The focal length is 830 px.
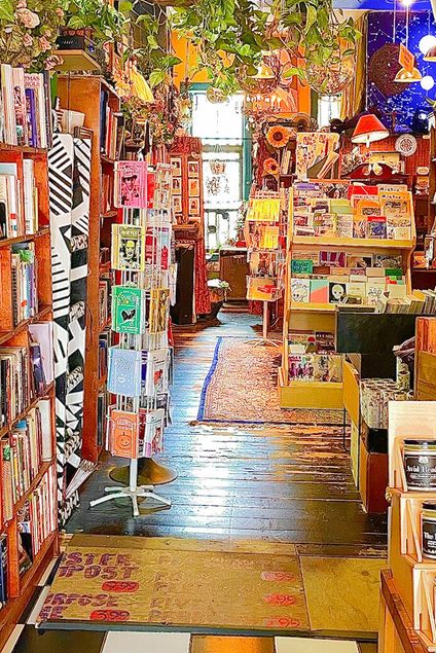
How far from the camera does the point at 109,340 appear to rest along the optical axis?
600 centimetres

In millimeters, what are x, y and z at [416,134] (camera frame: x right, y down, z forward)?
(2424, -2343, 9957)

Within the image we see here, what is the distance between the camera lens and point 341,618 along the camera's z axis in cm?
364

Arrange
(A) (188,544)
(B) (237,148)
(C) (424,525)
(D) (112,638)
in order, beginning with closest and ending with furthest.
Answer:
1. (C) (424,525)
2. (D) (112,638)
3. (A) (188,544)
4. (B) (237,148)

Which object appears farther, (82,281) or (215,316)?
(215,316)

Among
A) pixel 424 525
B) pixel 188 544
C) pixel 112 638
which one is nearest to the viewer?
pixel 424 525

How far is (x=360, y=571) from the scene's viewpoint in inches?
162

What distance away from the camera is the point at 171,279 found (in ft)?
16.9

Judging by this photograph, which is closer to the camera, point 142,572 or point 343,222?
point 142,572

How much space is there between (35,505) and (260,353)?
601 centimetres

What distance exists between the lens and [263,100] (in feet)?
28.4

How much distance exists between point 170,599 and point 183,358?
5.73m

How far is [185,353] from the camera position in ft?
32.1

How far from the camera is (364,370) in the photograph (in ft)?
17.1

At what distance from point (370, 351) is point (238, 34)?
87.3 inches

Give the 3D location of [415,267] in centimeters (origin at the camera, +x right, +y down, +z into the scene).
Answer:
(191, -57, 797)

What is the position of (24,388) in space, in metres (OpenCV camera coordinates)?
(-0.85, 0.27, 3.70)

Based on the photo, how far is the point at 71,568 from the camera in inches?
163

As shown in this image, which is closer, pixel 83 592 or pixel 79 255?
pixel 83 592

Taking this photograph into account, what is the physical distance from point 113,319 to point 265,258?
5.73m

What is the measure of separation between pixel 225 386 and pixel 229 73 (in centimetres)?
458

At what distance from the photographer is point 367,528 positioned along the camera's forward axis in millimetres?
4653

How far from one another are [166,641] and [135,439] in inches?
56.9
